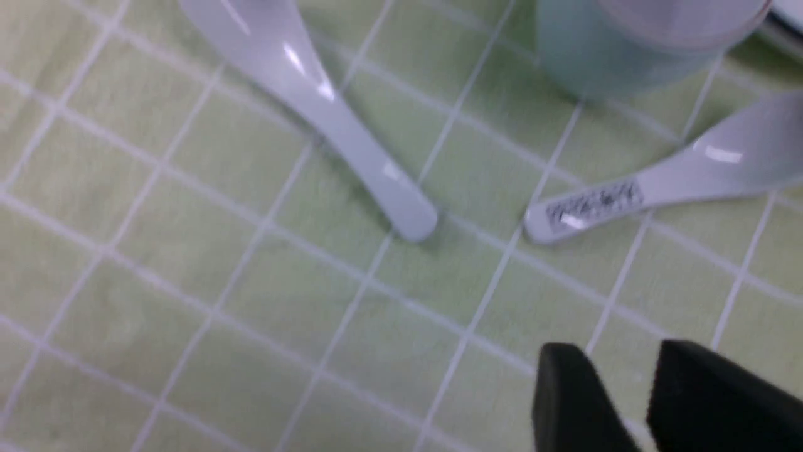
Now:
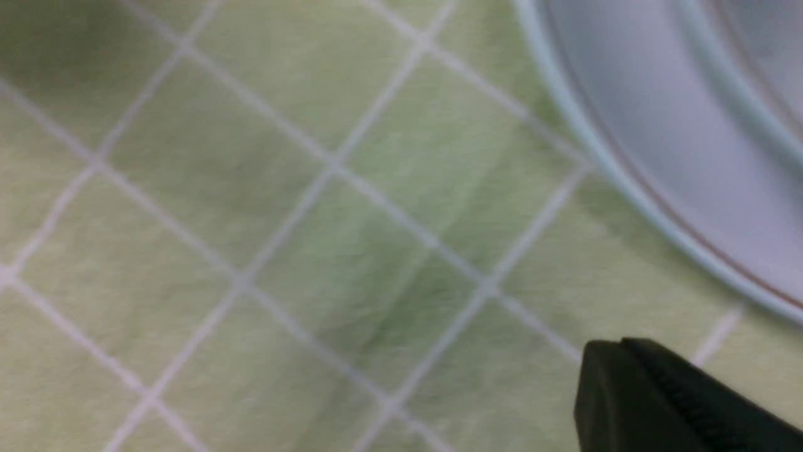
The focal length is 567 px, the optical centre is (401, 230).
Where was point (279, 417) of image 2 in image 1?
[56, 38]
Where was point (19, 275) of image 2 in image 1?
out of view
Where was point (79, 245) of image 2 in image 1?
out of view
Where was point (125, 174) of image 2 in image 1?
out of view
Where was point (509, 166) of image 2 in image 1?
out of view
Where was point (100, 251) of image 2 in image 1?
out of view
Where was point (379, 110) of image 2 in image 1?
out of view
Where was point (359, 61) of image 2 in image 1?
out of view
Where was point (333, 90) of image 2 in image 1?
out of view
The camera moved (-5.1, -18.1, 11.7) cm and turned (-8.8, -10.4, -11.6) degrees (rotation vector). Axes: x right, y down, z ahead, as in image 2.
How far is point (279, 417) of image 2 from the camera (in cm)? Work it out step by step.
Same point in image 1: (56, 38)
Lens distortion: small
With the camera's turn undone = (56, 38) rotated by (8.8, 10.4, 11.6) degrees = (217, -100)
Shift in y = -100 - 417 = -517 px
Pixels from centre = -100 - 230 = -330 px
Depth = (focal length × move down - pixels from centre × move ahead) / shift = (567 × (-18.1) - (-330) × 11.7) / (-517) = (-10262.7 - (-3861)) / (-517) = -6401.7 / (-517) = 12.4 cm
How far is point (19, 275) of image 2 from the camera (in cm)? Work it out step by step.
Same point in image 1: out of view, so can't triangulate
Estimated depth ≈ 12.8 cm
